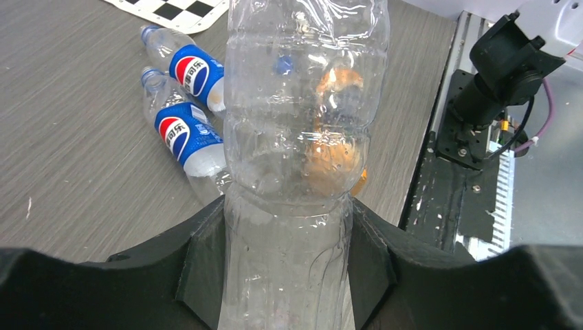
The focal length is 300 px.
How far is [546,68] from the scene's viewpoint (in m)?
0.341

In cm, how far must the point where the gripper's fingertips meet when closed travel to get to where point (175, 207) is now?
22.9

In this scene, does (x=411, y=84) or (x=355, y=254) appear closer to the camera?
(x=355, y=254)

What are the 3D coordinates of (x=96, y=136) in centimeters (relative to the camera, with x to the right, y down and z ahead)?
(-24.3, -3.7, 36.8)

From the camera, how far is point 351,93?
0.107 meters

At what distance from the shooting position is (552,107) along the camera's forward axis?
46.8 cm

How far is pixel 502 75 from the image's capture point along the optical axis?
35.4 cm

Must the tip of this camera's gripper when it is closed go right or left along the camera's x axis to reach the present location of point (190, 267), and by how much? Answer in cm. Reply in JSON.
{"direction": "left", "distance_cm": 2.6}

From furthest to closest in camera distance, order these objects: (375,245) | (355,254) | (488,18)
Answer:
(488,18) → (355,254) → (375,245)

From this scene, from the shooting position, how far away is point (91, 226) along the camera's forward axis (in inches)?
12.35

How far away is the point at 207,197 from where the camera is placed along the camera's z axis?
1.022 ft

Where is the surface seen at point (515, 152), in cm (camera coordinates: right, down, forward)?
(34.1, -2.0, 44.7)

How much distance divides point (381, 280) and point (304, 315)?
54 millimetres

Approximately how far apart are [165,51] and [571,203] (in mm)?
599

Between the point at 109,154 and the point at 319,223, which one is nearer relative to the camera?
the point at 319,223

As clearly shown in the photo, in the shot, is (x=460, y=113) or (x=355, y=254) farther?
(x=460, y=113)

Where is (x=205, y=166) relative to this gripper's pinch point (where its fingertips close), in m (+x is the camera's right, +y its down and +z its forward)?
(-0.085, -0.017, 0.157)

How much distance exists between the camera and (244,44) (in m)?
0.102

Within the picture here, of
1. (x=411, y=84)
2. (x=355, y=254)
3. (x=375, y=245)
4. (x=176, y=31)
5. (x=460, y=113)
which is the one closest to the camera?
(x=375, y=245)

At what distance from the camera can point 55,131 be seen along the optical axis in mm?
363

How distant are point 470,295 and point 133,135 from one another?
0.404 metres

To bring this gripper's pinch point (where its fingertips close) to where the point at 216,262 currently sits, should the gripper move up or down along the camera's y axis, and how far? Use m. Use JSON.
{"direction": "down", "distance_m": 0.019}

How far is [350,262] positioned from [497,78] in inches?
14.13

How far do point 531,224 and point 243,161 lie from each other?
44.1cm

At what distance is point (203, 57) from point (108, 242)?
0.243 m

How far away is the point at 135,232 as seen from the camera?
31.6 cm

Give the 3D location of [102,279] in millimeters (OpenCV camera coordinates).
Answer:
(-30, 18, 47)
